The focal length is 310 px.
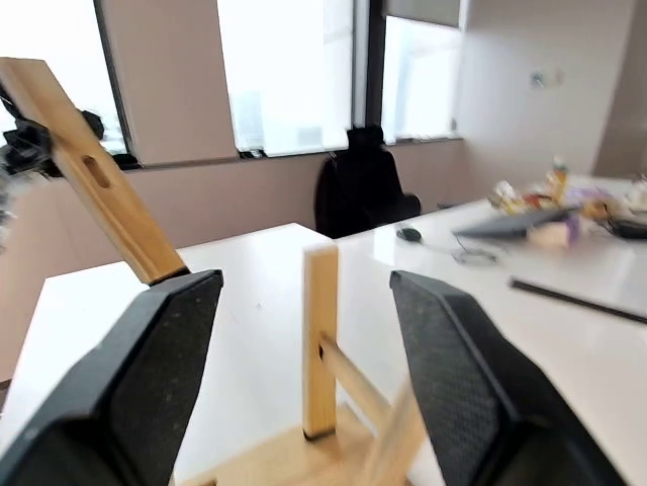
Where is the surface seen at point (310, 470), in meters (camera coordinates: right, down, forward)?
(-0.007, 0.205, 0.302)

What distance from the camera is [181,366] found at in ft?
0.245

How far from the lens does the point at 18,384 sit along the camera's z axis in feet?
1.518

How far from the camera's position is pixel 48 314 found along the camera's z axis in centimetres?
63.7

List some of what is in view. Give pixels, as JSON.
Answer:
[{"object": "office chair", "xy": [354, 186]}]

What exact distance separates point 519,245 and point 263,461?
816 mm

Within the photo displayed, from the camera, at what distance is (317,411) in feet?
1.040

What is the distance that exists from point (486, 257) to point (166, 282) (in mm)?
820

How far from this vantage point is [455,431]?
65mm

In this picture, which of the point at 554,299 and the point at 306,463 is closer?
the point at 306,463

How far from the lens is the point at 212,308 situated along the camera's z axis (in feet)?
0.315

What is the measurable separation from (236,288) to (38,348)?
35.7cm

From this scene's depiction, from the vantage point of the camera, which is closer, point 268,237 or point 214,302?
point 214,302

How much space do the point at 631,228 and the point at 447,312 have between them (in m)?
1.103

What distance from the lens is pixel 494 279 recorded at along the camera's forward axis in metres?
0.670

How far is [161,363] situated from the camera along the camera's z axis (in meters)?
0.067

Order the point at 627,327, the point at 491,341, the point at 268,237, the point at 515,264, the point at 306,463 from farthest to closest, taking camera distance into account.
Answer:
the point at 268,237, the point at 515,264, the point at 627,327, the point at 306,463, the point at 491,341

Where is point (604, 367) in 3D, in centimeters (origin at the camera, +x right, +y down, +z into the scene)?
(40.3, 14.9, 42.9)
